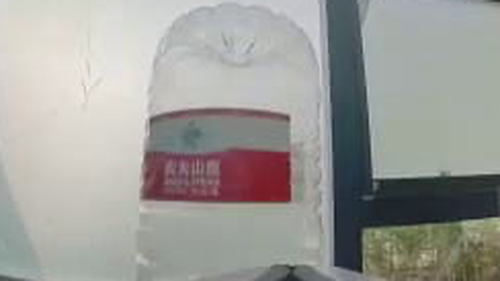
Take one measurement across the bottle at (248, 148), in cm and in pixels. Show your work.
Actual size ≈ 20.8 cm
Opposite edges: (144, 148), (318, 148)
Apparent size = 318 - 144 = 174 px
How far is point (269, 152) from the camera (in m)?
0.330
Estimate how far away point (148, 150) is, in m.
0.347
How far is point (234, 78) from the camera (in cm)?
34.1
